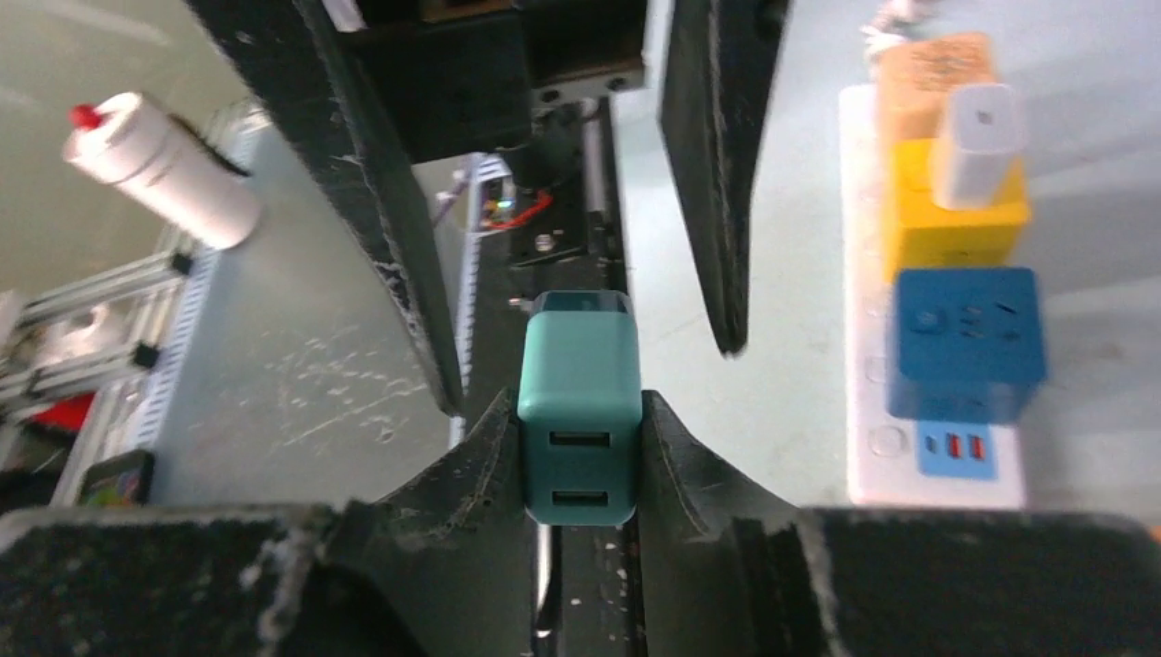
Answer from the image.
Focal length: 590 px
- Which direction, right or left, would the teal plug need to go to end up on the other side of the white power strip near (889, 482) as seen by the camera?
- Right.
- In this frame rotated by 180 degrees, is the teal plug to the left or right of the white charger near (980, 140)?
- Right.
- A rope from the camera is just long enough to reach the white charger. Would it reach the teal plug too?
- Yes.
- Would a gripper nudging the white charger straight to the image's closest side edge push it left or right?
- Right.
